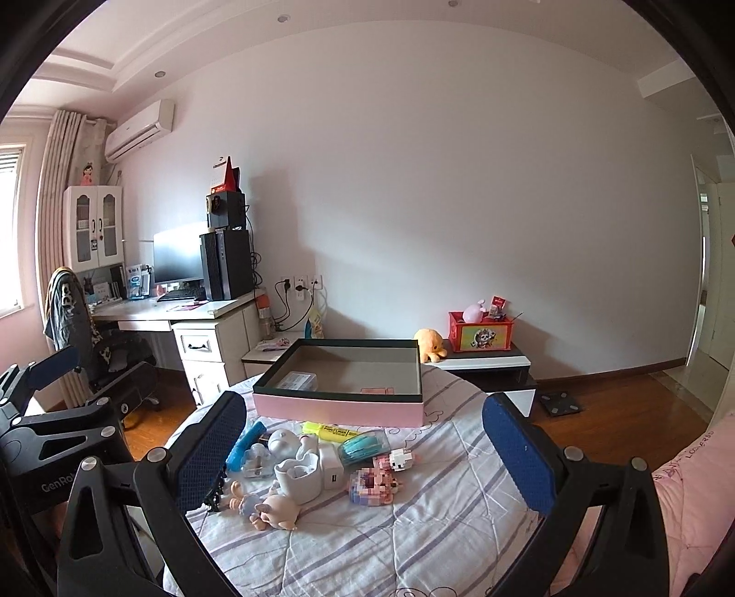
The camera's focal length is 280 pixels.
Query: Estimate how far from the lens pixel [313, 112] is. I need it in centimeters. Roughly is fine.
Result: The distance from the camera to pixel [313, 112] is 135 cm.
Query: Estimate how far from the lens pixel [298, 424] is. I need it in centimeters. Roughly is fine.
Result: The distance from the camera to pixel [298, 424] is 42 cm.
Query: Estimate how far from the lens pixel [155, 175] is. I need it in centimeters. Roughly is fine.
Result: The distance from the camera to pixel [155, 175] is 154 cm.
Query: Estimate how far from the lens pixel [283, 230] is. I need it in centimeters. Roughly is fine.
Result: The distance from the camera to pixel [283, 230] is 154 cm.
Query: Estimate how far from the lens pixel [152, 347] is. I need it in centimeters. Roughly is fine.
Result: The distance from the camera to pixel [152, 347] is 194 cm.
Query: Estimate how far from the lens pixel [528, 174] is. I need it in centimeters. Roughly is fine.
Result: The distance from the camera to pixel [528, 174] is 129 cm.
